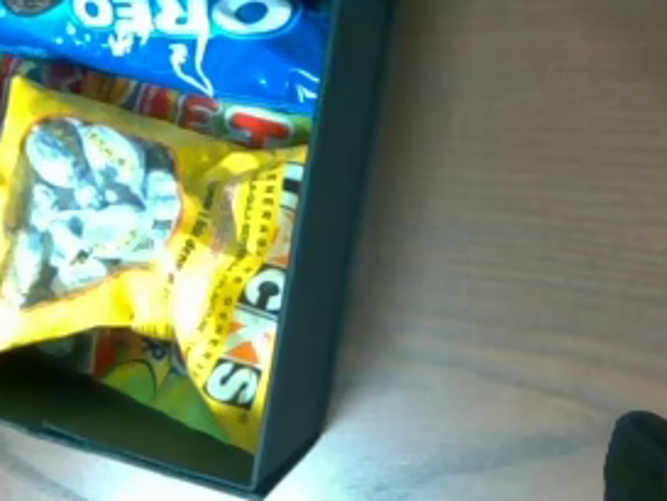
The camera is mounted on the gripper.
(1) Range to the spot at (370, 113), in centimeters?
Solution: 30.9 cm.
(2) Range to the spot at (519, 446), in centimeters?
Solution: 30.8 cm.
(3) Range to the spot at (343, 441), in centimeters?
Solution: 32.2 cm.
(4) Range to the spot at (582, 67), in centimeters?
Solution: 30.1 cm.
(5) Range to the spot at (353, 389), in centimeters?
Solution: 32.1 cm.
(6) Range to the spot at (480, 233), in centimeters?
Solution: 31.0 cm.
